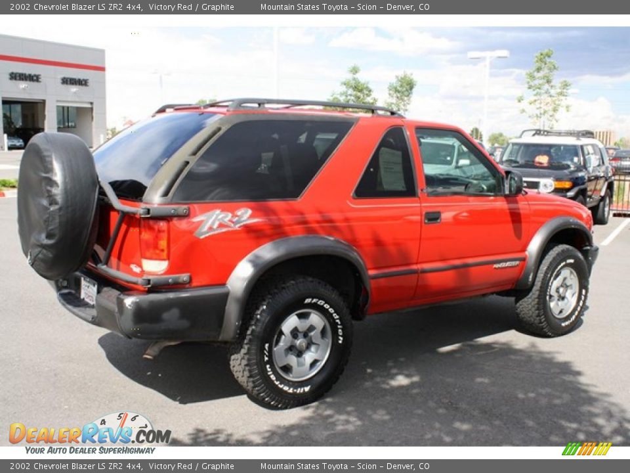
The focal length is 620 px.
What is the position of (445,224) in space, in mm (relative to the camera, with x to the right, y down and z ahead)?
(1002, -93, 4754)

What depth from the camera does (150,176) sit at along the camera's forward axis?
3807 millimetres

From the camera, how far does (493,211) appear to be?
507 centimetres

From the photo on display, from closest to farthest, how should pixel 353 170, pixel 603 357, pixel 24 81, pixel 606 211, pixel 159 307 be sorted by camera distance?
pixel 159 307 → pixel 353 170 → pixel 603 357 → pixel 606 211 → pixel 24 81

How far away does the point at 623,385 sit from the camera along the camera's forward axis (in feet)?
14.9

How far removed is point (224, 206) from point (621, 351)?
3.72 metres

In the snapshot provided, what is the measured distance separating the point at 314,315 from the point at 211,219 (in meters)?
0.97

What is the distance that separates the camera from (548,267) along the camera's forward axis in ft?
18.1

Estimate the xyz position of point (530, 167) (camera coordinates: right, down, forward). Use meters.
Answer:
(4.34, -1.39, 12.50)

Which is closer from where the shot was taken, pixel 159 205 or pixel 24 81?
pixel 159 205

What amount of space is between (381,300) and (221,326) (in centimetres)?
132

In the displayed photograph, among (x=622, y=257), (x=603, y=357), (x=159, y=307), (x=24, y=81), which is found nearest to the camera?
(x=159, y=307)

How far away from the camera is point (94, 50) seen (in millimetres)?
48281

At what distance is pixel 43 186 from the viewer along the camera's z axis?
12.2ft

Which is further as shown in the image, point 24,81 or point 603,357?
point 24,81

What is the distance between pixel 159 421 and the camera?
3.83 metres

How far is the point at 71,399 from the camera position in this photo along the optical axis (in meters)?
4.07

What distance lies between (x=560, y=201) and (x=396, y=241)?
2101mm

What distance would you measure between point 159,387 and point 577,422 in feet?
9.13

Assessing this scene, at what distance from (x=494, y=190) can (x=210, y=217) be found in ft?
8.58

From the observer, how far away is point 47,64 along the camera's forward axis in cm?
4438

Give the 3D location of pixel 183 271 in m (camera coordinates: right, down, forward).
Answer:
(-0.76, 0.20, 3.59)
